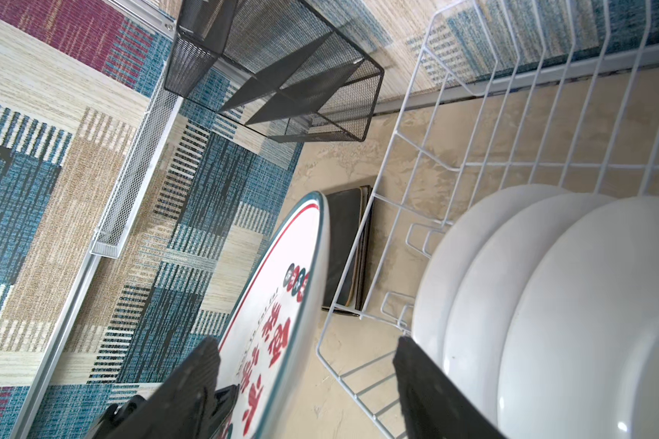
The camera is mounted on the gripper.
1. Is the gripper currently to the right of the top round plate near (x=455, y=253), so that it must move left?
no
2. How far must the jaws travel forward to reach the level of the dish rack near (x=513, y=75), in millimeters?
around 321 millimeters
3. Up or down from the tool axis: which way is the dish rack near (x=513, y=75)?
up
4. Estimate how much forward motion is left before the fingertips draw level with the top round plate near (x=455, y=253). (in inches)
around 3.0 inches
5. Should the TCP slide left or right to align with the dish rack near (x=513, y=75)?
right
